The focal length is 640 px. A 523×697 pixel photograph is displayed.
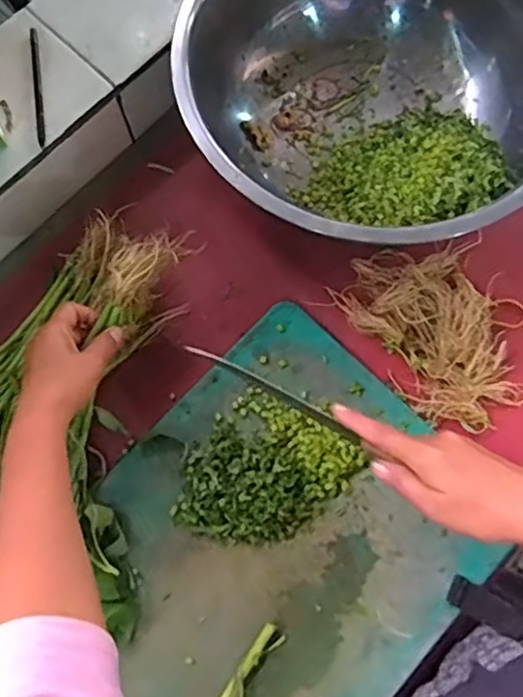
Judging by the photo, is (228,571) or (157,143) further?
(157,143)

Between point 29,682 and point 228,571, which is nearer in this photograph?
point 29,682

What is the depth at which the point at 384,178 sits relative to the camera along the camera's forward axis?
0.650 metres

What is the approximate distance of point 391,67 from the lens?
706 mm

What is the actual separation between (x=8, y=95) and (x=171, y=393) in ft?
1.107

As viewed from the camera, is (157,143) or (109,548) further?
(157,143)

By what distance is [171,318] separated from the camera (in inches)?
25.57

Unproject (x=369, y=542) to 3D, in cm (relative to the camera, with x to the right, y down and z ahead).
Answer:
(9.3, 16.5, 61.4)

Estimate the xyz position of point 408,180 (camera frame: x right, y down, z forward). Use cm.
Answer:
(14.7, -17.1, 63.6)

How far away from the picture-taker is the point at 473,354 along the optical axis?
0.638 meters

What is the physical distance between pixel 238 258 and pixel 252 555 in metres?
0.287

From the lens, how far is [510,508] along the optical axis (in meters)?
0.477

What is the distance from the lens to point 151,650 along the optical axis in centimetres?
59.8

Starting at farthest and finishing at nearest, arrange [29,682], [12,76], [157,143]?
[157,143] → [12,76] → [29,682]

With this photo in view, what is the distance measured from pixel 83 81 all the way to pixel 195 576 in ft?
1.568

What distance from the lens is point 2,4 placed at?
43.16 inches

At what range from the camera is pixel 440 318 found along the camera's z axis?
0.639m

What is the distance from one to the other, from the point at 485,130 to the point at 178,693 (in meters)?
0.615

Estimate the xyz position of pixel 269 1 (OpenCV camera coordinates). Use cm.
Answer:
(0.9, -35.4, 60.7)

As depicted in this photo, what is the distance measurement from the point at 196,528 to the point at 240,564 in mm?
48

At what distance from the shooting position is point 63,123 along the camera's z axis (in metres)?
0.592

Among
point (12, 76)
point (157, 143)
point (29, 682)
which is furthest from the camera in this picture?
point (157, 143)

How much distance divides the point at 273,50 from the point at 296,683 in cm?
63.0
